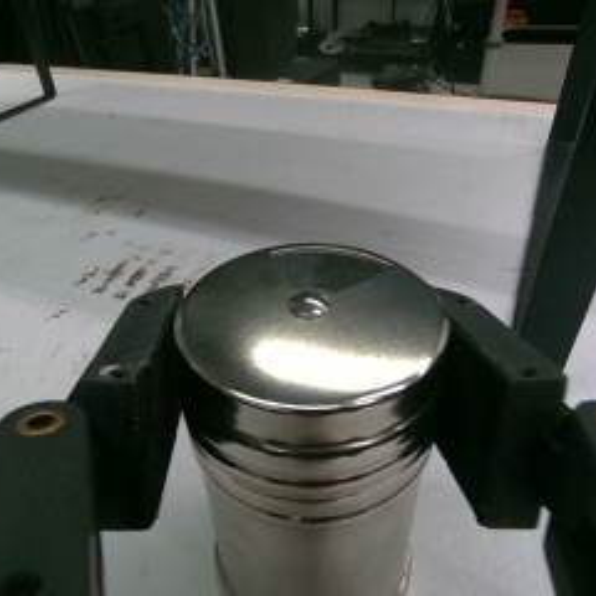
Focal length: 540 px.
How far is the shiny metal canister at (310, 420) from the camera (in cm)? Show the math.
Physical size ≈ 3.4 cm
Opposite edges: (187, 420), (430, 420)
Size in pixels = 430 - 187 = 243 px
Depth = focal length * physical size / size in pixels = 540 * 3.4 / 243 = 7.6 cm
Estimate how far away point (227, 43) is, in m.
2.34
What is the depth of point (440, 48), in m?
2.46
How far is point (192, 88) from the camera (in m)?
0.46
